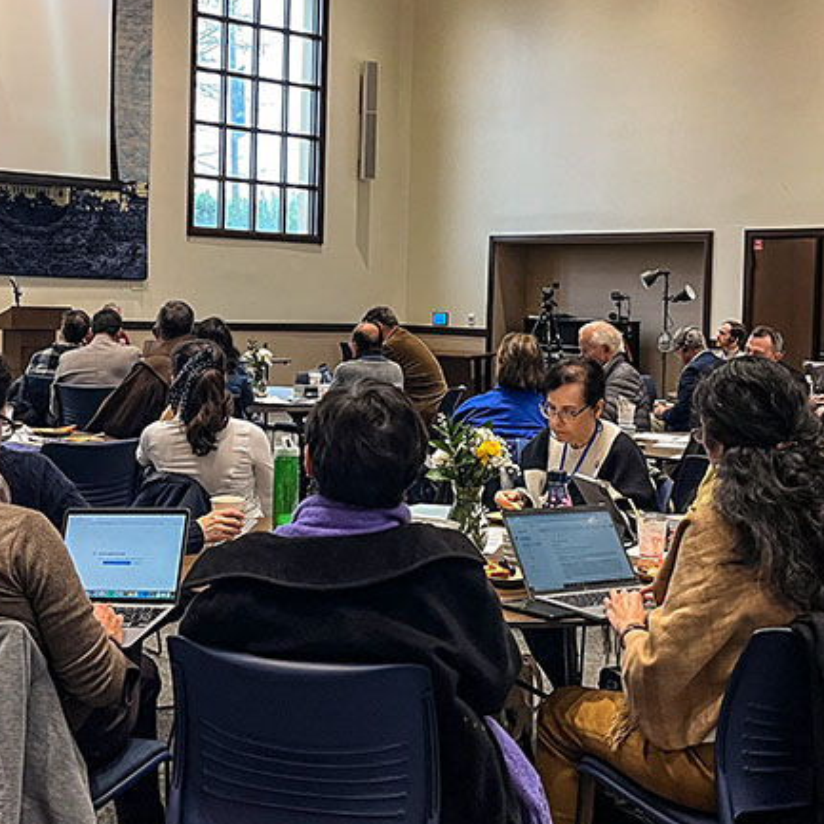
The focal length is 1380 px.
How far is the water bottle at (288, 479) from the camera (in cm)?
397.7
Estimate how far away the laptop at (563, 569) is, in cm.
318.8
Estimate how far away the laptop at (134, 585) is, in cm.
302.5
